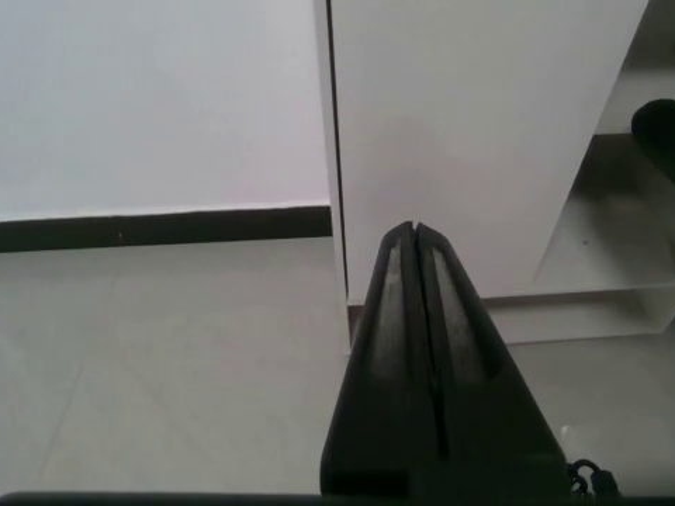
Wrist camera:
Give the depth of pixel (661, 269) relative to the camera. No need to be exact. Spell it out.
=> fifty-three centimetres
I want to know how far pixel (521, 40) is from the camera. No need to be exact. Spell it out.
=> thirty-one centimetres
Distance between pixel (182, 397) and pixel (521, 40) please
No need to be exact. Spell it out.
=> fifty-five centimetres
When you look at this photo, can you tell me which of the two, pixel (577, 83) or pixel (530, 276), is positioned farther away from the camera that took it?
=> pixel (530, 276)
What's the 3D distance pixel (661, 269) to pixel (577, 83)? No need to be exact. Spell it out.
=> thirty-three centimetres
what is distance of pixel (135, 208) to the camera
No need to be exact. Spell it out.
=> seventy centimetres
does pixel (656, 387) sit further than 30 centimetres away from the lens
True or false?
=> true
